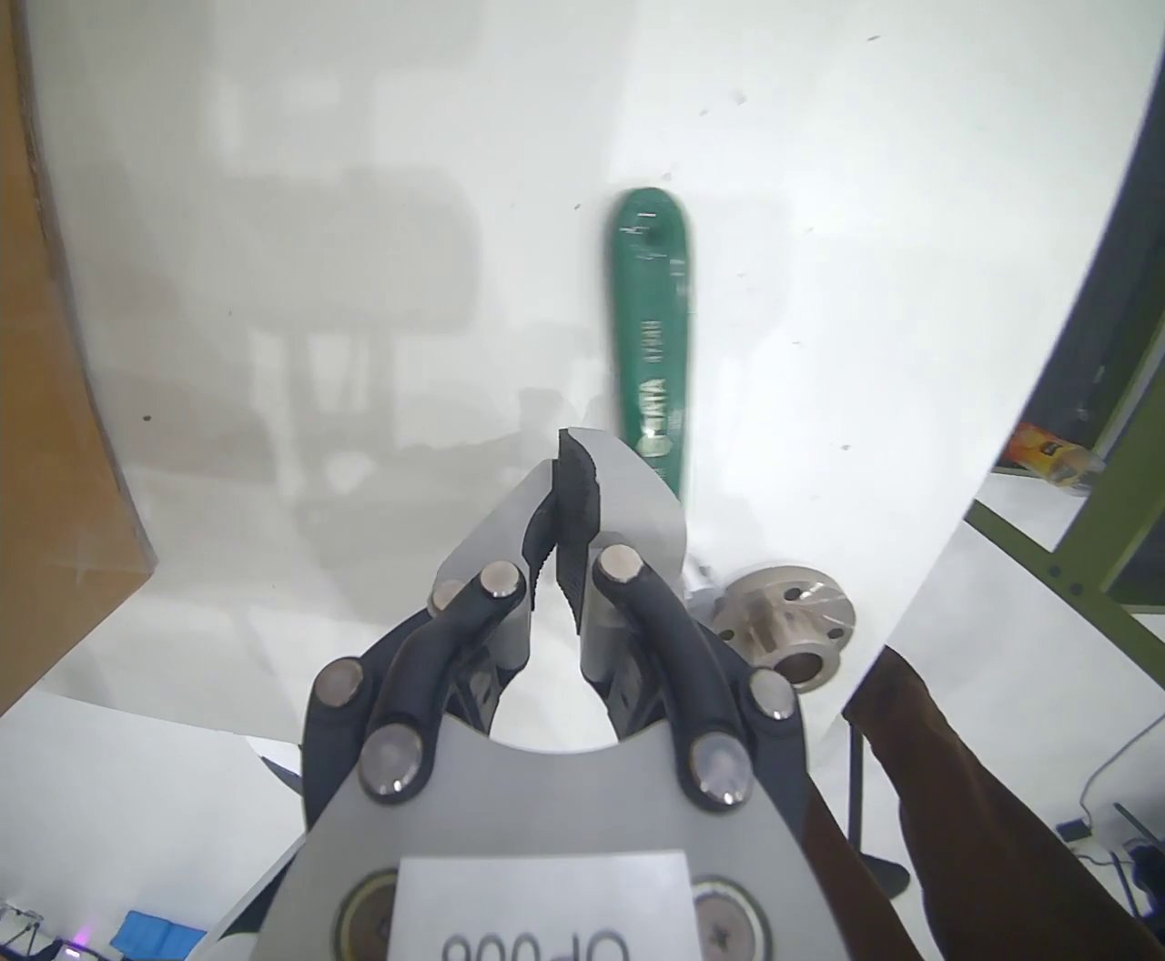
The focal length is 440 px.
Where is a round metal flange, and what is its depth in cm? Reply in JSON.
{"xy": [787, 623], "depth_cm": 15.6}
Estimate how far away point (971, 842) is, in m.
0.464
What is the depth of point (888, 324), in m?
0.119
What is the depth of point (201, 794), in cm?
126.6
